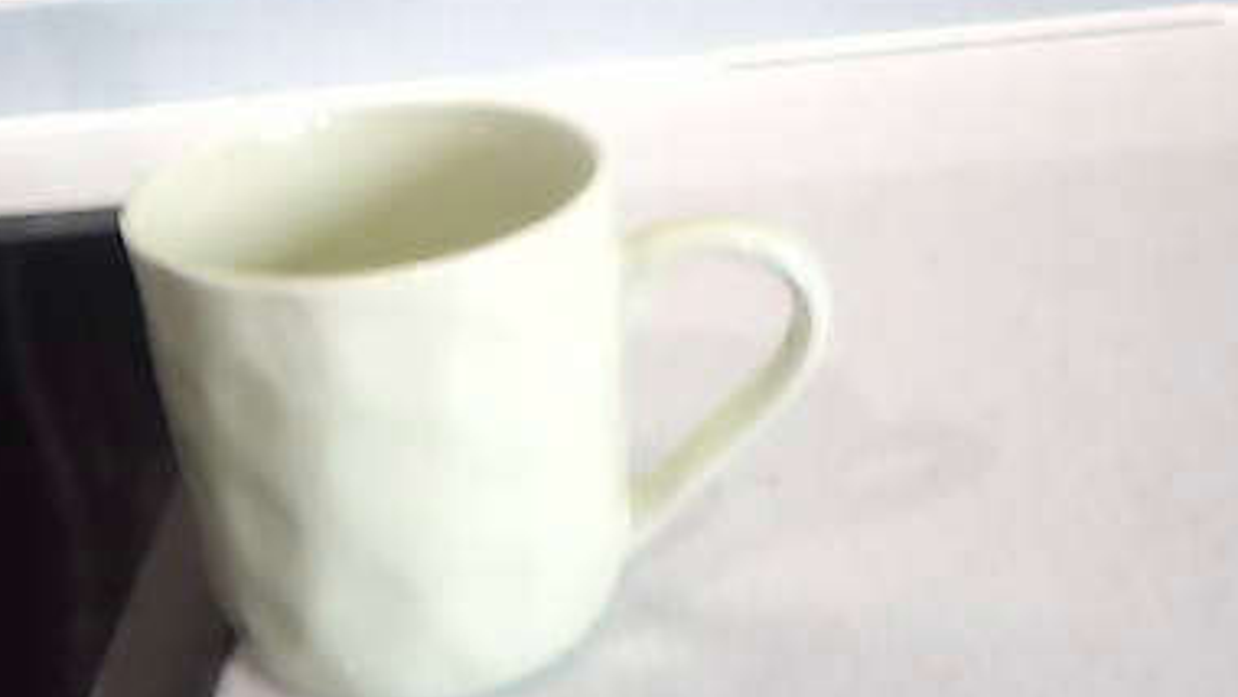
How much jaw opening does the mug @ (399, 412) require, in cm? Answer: 12
